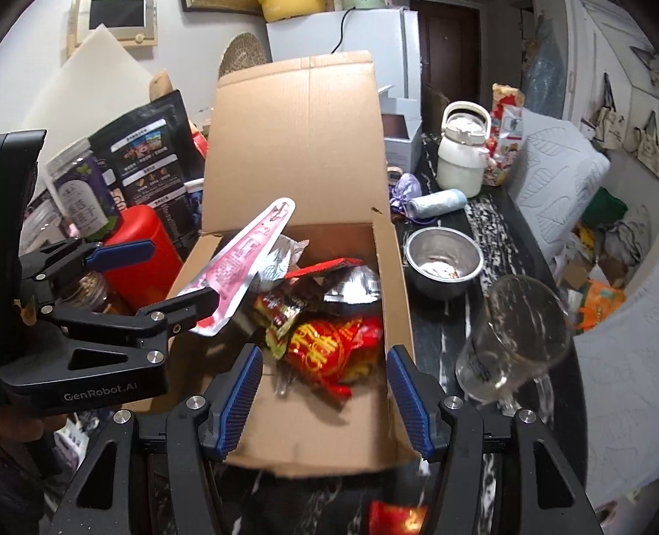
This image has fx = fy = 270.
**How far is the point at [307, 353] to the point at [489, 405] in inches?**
About 7.8 in.

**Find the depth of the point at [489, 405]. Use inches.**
8.3 in, roughly.

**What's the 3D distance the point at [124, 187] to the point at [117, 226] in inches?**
My estimate is 3.5 in.

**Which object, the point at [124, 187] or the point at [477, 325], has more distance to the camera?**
I'd go with the point at [124, 187].

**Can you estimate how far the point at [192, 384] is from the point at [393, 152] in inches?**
About 19.6 in, straight-line.

